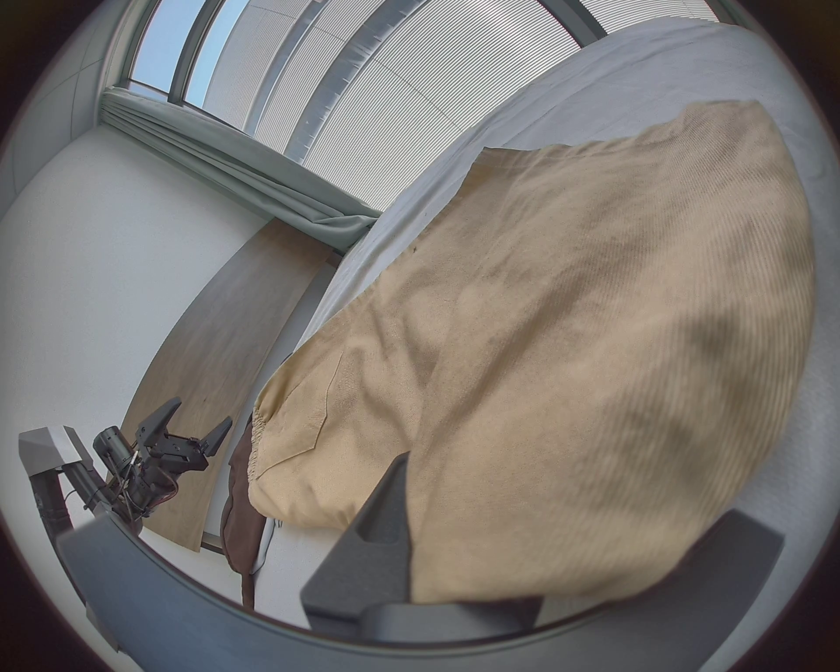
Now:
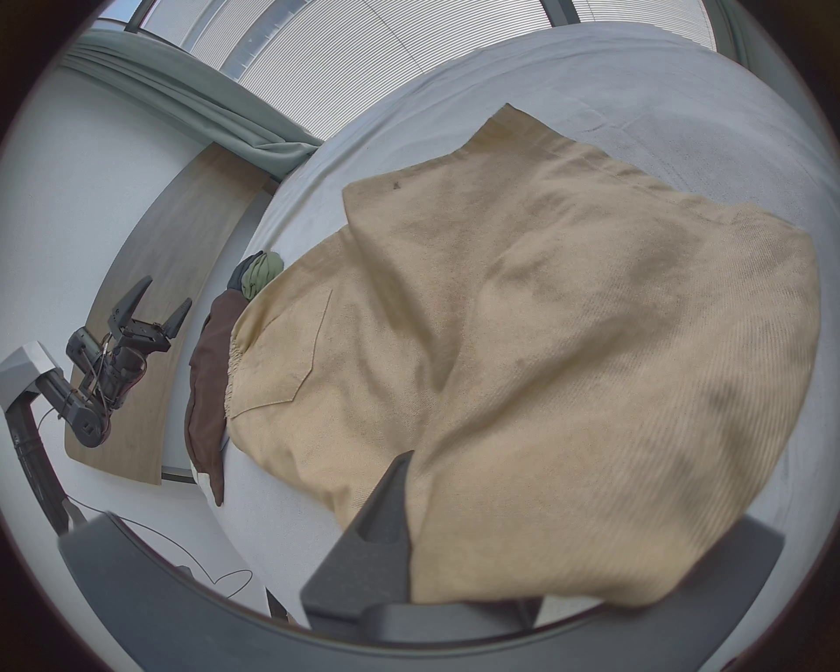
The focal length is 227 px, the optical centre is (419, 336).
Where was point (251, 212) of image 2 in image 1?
[314, 287]
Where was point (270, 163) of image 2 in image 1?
[330, 237]
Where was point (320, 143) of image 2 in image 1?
[379, 215]
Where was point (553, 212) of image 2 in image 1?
moved
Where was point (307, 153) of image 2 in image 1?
[366, 226]
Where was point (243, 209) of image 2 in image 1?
[306, 284]
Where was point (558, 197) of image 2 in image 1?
moved
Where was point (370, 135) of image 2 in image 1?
[427, 199]
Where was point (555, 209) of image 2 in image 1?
moved
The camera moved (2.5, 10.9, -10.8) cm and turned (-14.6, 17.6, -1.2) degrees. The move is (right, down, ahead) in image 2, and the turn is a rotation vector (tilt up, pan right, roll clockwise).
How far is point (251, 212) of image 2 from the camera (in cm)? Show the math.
Same point in image 1: (314, 287)
Lens distortion: too large to triangulate
Depth ≈ 86.2 cm
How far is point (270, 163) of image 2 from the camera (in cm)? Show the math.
Same point in image 1: (330, 237)
Lens distortion: too large to triangulate
Depth ≈ 83.2 cm
